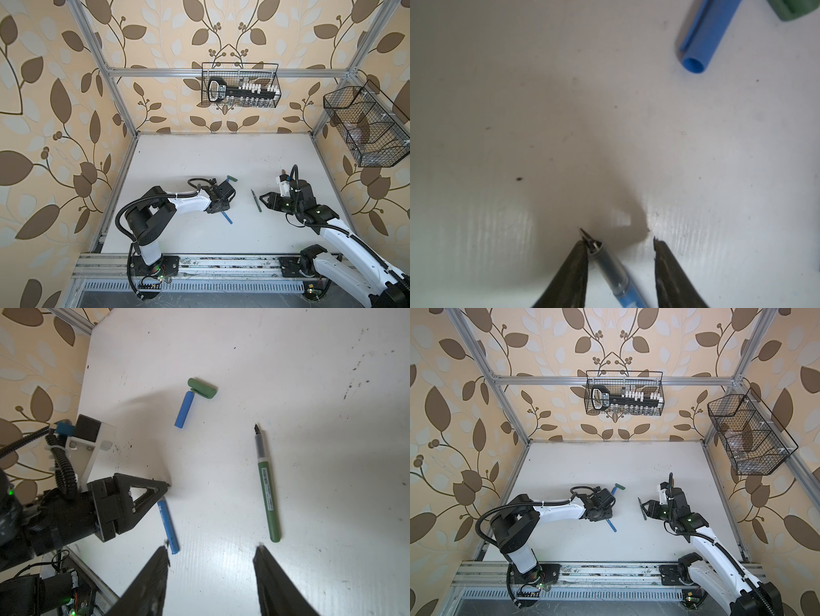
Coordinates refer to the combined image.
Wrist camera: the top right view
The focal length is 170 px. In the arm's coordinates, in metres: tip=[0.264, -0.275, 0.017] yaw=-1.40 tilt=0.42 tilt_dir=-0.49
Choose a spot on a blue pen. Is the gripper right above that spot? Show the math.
Blue pen: at (613, 272)
Going straight down, the gripper lands at: (616, 242)
Gap right in the picture ~ -0.003 m
Gap up in the picture ~ -0.016 m
Picture right, in the arm's axes = (cos(yaw), sin(yaw)) = (cos(-1.40), sin(-1.40)) = (0.170, -0.985)
Picture up, in the arm's axes = (-sin(yaw), cos(yaw)) = (0.985, 0.170)
Move = gap right * picture right + gap up * picture up = -0.003 * (0.170, -0.985) + (-0.016) * (0.985, 0.170) = (-0.016, 0.000) m
New position = tip + move = (0.264, -0.275) + (-0.016, 0.000) = (0.248, -0.275) m
Length of the move = sqrt((-0.016)**2 + 0.000**2) = 0.016 m
Lined up (within 0.02 m)? 0.016 < 0.02, so yes
